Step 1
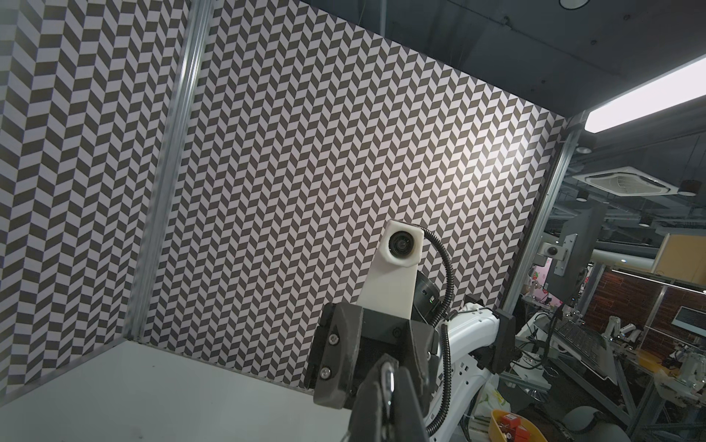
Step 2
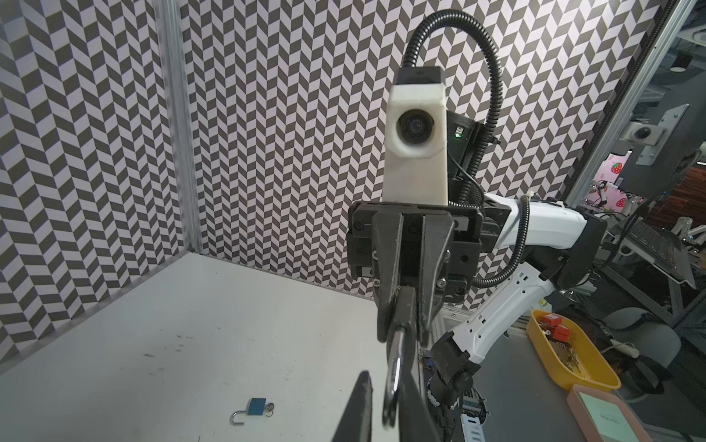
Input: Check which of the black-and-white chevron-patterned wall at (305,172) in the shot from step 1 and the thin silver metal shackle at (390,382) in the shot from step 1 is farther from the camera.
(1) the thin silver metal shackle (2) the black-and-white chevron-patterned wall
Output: 2
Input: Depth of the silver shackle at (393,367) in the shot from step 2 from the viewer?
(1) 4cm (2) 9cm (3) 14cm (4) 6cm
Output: 2
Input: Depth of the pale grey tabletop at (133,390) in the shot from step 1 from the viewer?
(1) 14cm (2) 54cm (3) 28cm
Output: 2
